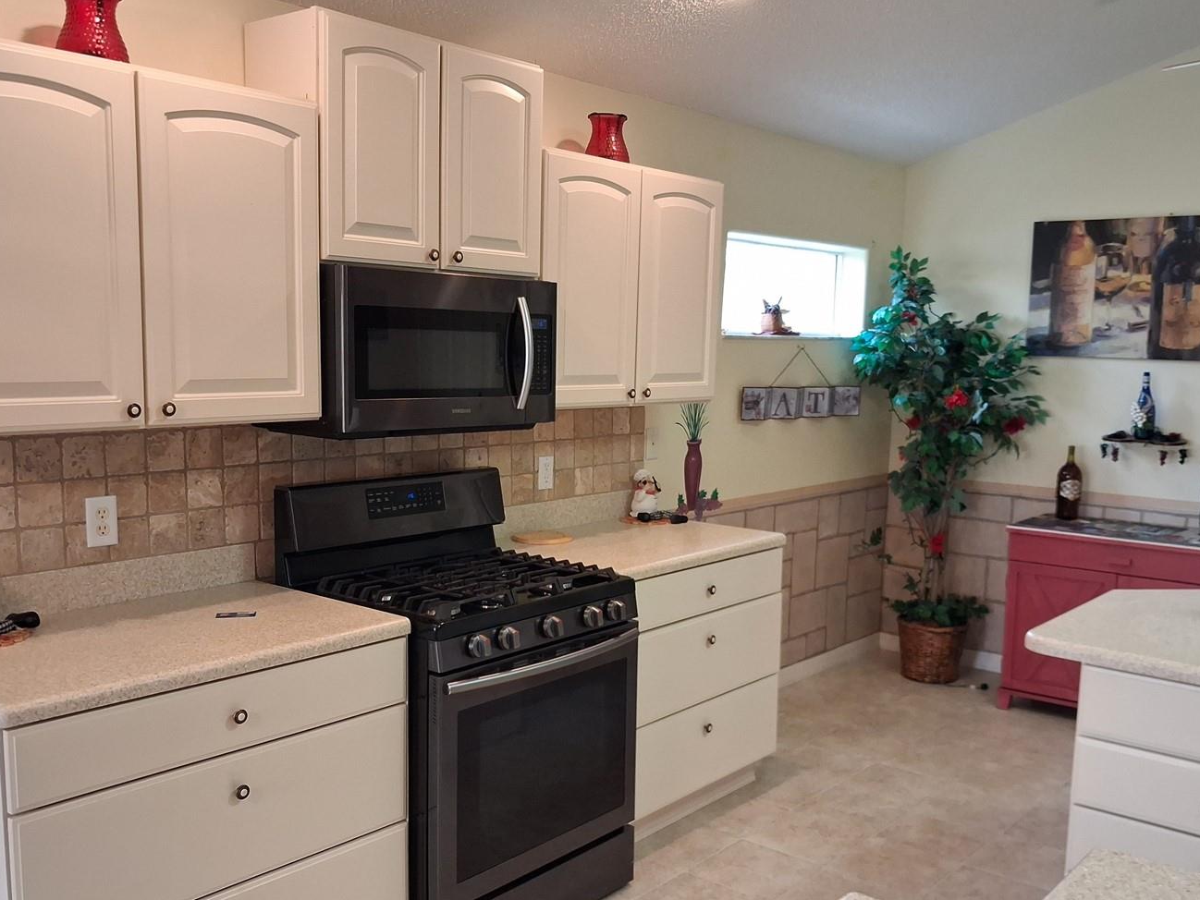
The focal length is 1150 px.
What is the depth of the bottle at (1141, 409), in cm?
496.8
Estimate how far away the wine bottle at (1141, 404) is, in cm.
496.8
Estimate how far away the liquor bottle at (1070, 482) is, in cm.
522.4
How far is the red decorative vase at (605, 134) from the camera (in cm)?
378.3
